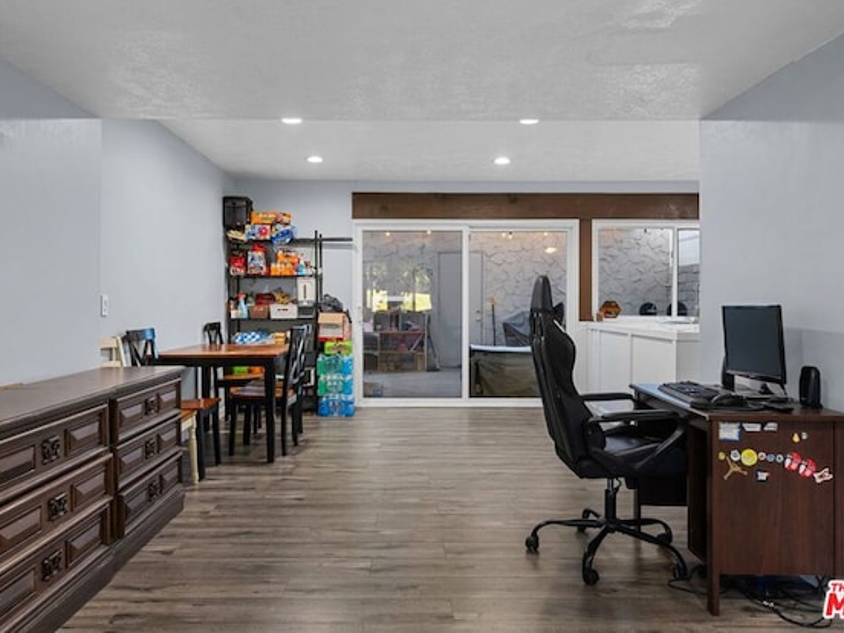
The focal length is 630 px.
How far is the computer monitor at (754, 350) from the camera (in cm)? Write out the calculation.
Edge pixels: (755, 304), (755, 380)
Actual span: about 33.9 cm
Span in the image = 380 - 304 = 76 px
Depth = focal length * actual span / span in the image = 630 * 33.9 / 76 = 281.0 cm
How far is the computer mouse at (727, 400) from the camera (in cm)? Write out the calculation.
Edge pixels: (712, 401), (745, 399)
Actual span: about 13.9 cm
Span in the image = sqrt((745 - 712)^2 + (401 - 399)^2) = 33 px
Depth = focal length * actual span / span in the image = 630 * 13.9 / 33 = 265.4 cm
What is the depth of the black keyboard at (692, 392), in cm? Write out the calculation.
Edge pixels: (660, 384), (713, 398)
Actual span: about 25.4 cm
Span in the image = sqrt((713 - 660)^2 + (398 - 384)^2) = 55 px
Depth = focal length * actual span / span in the image = 630 * 25.4 / 55 = 290.9 cm
